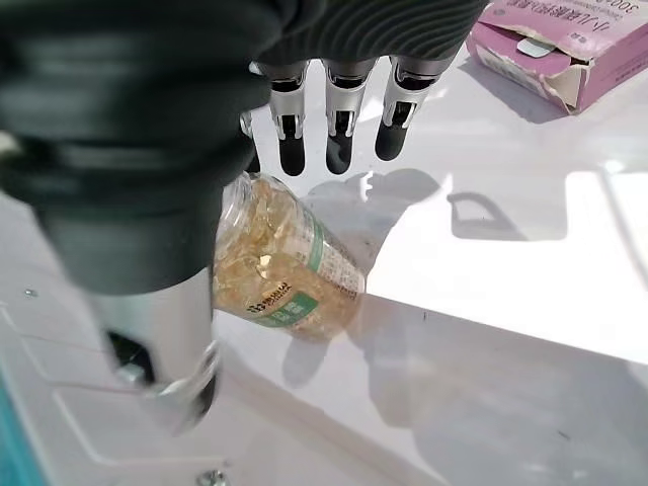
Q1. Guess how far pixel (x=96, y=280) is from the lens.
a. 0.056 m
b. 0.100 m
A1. a

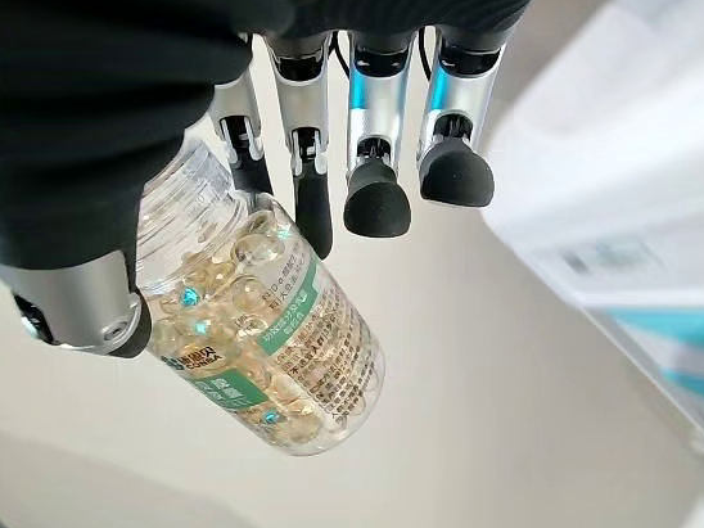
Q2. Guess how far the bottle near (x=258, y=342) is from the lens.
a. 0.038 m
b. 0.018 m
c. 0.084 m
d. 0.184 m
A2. c

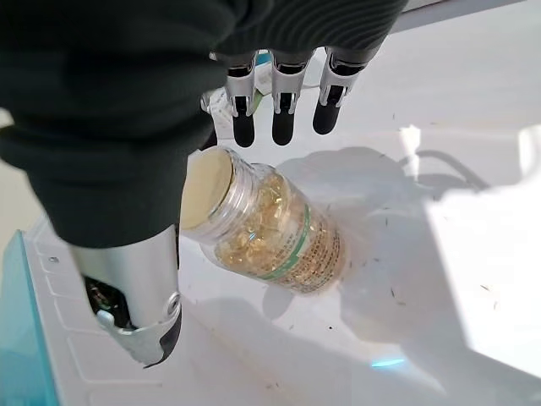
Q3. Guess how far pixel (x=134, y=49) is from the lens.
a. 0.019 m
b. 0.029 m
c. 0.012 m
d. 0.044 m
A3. d

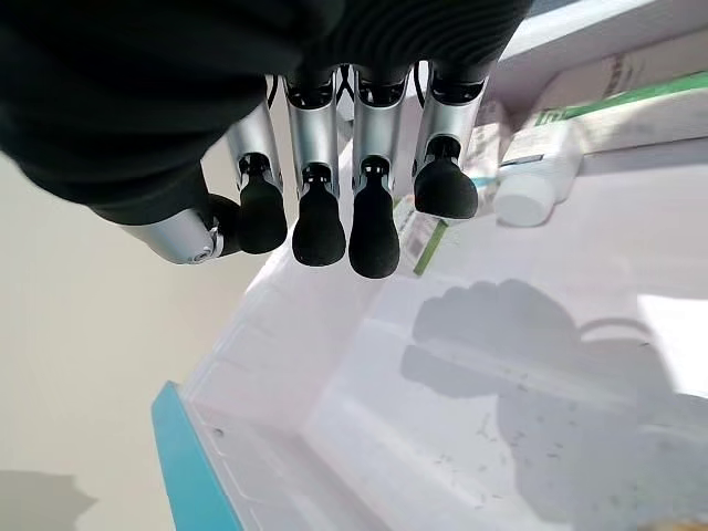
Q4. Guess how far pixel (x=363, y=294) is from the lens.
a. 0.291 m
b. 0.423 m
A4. a

